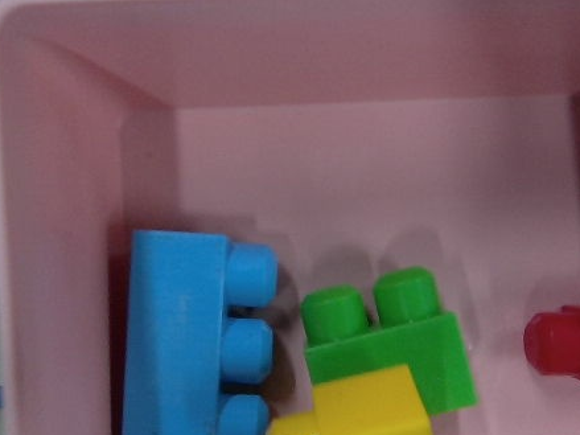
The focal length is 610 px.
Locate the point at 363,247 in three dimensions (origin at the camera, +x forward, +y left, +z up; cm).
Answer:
(29.7, -3.6, -1.5)

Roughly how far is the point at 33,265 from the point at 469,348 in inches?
7.83

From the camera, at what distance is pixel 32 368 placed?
20.5 cm

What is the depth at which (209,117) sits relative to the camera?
0.987ft

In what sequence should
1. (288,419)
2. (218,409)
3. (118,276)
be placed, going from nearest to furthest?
(288,419) → (218,409) → (118,276)

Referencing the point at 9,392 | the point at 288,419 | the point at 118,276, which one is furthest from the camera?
the point at 118,276

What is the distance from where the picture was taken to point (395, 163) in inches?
11.73

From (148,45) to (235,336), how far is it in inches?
4.82

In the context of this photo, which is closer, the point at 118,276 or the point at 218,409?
the point at 218,409

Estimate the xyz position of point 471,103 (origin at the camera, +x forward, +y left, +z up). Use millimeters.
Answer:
(297, -88, 55)

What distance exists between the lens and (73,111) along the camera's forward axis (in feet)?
0.818

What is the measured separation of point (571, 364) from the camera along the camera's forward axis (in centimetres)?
26.4

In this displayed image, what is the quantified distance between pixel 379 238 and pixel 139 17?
0.153 meters

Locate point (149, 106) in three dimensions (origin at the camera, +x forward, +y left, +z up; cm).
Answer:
(29.5, 6.7, 5.3)

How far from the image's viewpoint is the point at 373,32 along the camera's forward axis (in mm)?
217

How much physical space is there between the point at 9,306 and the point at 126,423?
3.53 inches

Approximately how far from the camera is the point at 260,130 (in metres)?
0.300

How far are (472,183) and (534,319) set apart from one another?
7.0cm

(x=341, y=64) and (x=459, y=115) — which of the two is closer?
(x=341, y=64)

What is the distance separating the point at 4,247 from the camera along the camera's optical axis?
0.635 feet

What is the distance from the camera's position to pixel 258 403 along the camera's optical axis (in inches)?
10.46

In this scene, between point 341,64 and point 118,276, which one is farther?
point 118,276

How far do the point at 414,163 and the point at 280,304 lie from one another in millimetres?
95
